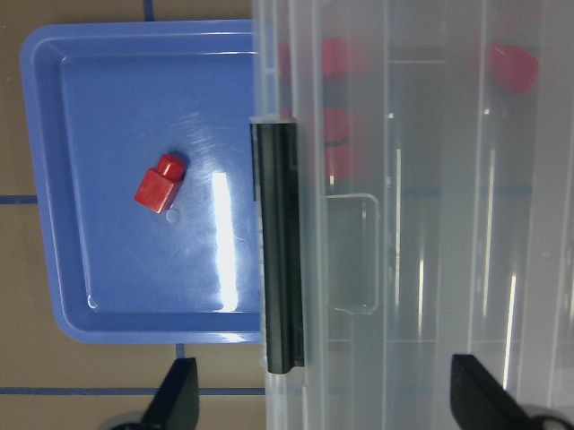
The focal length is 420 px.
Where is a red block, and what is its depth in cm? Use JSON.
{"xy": [162, 181], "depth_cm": 41.8}
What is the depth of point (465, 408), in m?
0.13
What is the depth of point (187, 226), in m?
0.46
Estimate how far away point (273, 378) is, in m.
0.31
